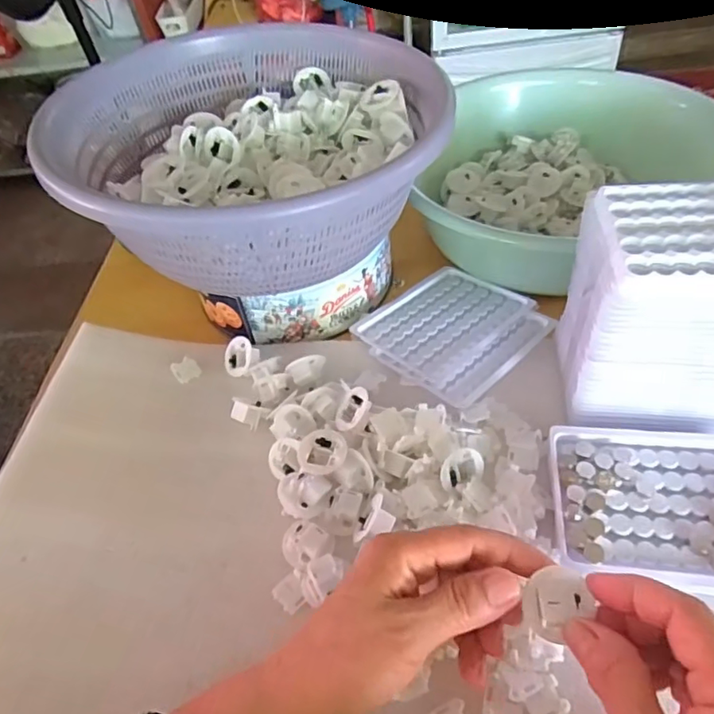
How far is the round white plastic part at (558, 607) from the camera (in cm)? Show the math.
Edge pixels: (558, 565), (558, 644)
Actual size ≈ 3.6 cm
Size in pixels = 644 - 565 = 79 px
Focal length ≈ 550 px
Distance from the camera = focal length * actual size / size in pixels = 550 * 3.6 / 79 = 25.1 cm
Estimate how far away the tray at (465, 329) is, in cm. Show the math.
Edge pixels: (408, 380), (506, 289)
Actual size ≈ 11.0 cm
Size in pixels = sqrt((506 - 408)^2 + (380 - 289)^2) = 134 px
Distance from the camera = focal length * actual size / size in pixels = 550 * 11.0 / 134 = 45.1 cm
